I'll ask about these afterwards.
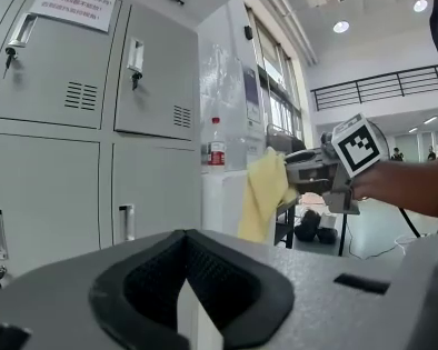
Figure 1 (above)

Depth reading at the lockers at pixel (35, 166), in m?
Approximately 0.207 metres.
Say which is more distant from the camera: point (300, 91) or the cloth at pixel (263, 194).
Looks like point (300, 91).
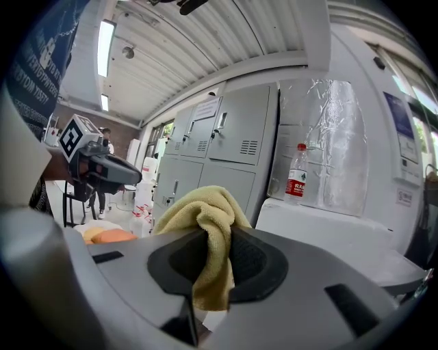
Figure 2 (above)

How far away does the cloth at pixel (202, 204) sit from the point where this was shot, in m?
Depth: 0.097 metres.
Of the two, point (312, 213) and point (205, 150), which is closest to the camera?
Point (312, 213) is closer to the camera.
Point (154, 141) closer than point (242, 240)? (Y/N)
N
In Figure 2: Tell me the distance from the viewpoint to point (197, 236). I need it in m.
The camera is 0.078 metres from point (197, 236).
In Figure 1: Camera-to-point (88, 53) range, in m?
Around 0.256 metres.
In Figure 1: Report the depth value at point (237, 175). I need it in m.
0.629 metres or so.
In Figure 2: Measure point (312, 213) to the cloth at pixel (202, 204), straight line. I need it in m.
Looks like 0.315 metres.
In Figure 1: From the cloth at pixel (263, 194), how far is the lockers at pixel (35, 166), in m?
0.440 metres
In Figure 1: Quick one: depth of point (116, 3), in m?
It's roughly 0.275 metres from the lens.
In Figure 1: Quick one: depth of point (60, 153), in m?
The camera is 0.246 metres from point (60, 153).
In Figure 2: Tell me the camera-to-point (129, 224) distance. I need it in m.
Depth: 1.147 metres.
